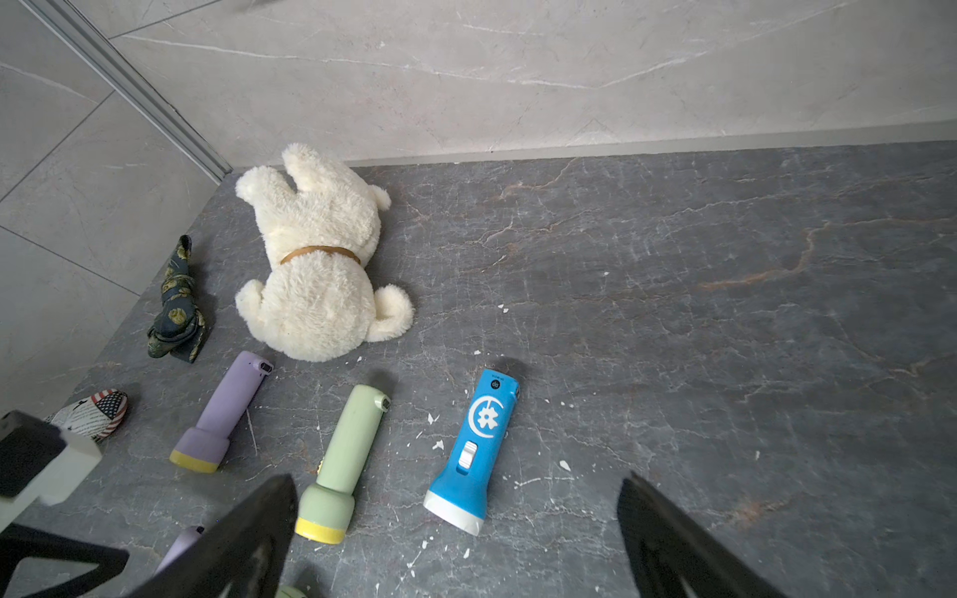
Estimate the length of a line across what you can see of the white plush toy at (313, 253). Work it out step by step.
Physical size: about 23.7 cm
Endpoints: (290, 144), (335, 356)
Size in the image = sqrt((335 - 290)^2 + (356 - 144)^2) = 217 px
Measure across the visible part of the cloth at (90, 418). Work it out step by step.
Physical size: about 5.8 cm
Endpoints: (82, 399), (100, 439)
Size in the image = sqrt((100 - 82)^2 + (439 - 399)^2) = 44 px
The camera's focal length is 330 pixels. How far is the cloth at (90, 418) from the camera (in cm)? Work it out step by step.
Depth = focal length * physical size / size in the image = 330 * 5.8 / 44 = 43.5 cm
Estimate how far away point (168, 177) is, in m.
0.651
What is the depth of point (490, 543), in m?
0.263
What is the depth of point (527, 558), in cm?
25.2
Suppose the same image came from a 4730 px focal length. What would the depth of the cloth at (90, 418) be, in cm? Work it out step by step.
Depth = focal length * physical size / size in the image = 4730 * 5.8 / 44 = 623.5 cm
